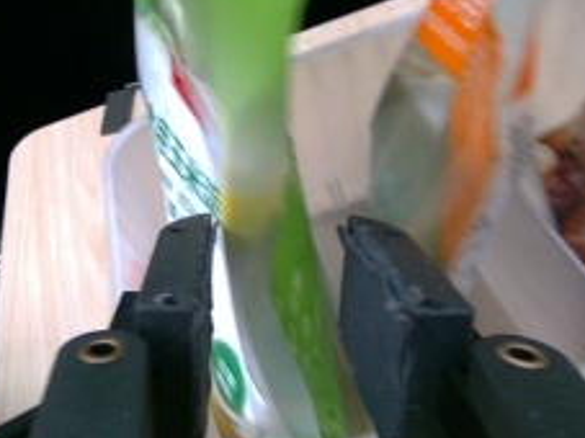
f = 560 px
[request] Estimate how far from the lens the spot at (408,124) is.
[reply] approximately 22.7 centimeters
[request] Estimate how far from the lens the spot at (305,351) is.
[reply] approximately 17.0 centimeters
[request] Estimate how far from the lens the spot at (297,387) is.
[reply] approximately 17.0 centimeters
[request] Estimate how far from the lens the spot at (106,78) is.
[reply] approximately 91.6 centimeters
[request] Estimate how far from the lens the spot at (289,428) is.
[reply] approximately 17.6 centimeters
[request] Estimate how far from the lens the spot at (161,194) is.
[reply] approximately 25.5 centimeters
